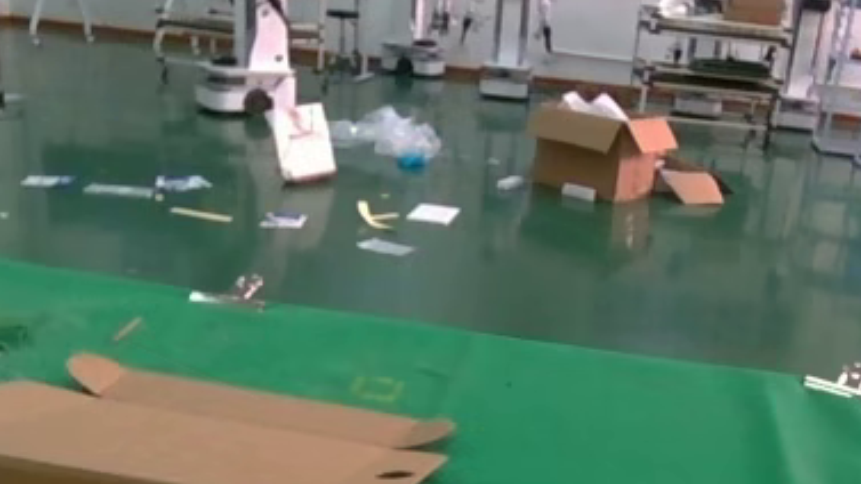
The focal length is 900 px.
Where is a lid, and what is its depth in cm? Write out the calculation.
Position in the image: (103, 377)
Endpoints: (70, 371), (440, 440)
Size in pixels = sqrt((440 - 70)^2 + (440 - 371)^2) = 376 px
True size ≈ 29.4 cm
Distance from the camera = focal length * true size / size in pixels = 900 * 29.4 / 376 = 70.4 cm
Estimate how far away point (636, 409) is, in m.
0.754
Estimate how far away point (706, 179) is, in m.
4.893
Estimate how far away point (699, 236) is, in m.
4.154
